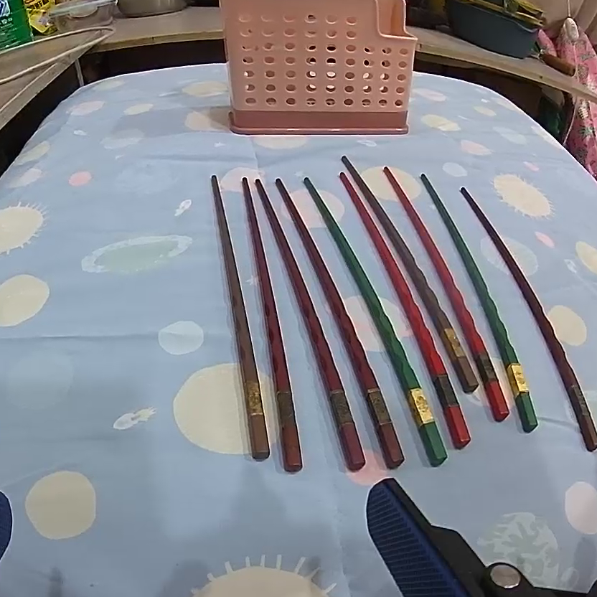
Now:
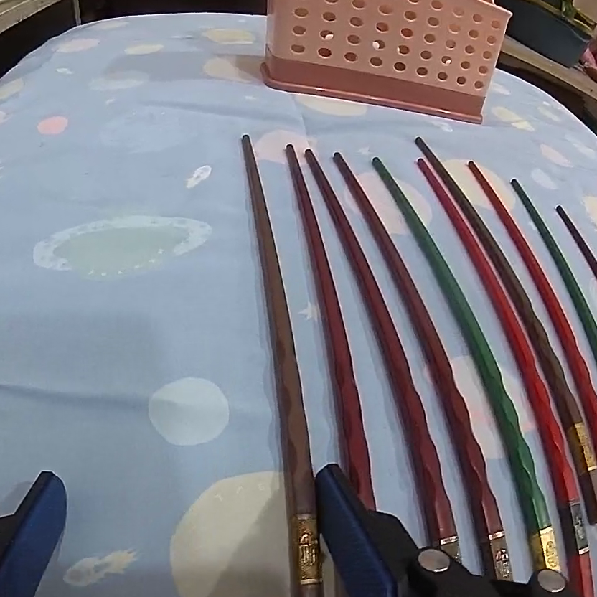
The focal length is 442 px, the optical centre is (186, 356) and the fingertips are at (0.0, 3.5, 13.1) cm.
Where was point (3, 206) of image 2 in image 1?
[54, 237]
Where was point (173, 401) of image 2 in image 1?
[172, 333]
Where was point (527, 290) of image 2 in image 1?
[415, 253]
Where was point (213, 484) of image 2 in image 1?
[197, 371]
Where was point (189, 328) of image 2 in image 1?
[180, 296]
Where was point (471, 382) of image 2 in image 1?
[361, 310]
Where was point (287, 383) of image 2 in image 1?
[239, 319]
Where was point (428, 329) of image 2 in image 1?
[329, 284]
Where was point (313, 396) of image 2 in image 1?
[254, 324]
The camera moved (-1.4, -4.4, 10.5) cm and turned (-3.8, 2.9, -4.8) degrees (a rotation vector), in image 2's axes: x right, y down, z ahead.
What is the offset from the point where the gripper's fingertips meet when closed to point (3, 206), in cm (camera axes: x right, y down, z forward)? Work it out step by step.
In image 1: (54, 237)
Lens distortion: too large to triangulate
Estimated depth ≈ 20.0 cm
Right of the camera ≈ -9.2 cm
Down from the camera ≈ -7.6 cm
Offset = (right, down, depth) − fingertips = (-9.2, -7.6, 20.0) − (0.0, 3.5, 13.1) = (-9.2, -11.1, 6.9) cm
Between the fingers? no
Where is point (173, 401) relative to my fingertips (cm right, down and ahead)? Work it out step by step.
In image 1: (172, 333)
Lens distortion: small
With the camera's turn undone = (172, 333) rotated by (3.8, -2.9, 4.8) degrees = (153, 301)
Parallax in y = 301 − 401 = -100 px
Pixels from centre = 301 − 356 = -55 px
Depth = (focal length × move down − pixels from centre × move ahead) / parallax = (442 × (-4.4) − (-55) × 10.5) / (-100) = (-1944.8 − (-577.5)) / (-100) = -1367.3 / (-100) = 13.7 cm
Right of the camera = (x − centre x) × depth / focal length = (173 − 186) × 13.7 / 442 = -0.4 cm
Down from the camera = (y − centre y) × depth / focal length = (401 − 356) × 13.7 / 442 = 1.4 cm
Offset = (right, down, depth) − fingertips = (-0.4, 1.4, 13.7) − (0.0, 3.5, 13.1) = (-0.4, -2.1, 0.6) cm
Between the fingers? no
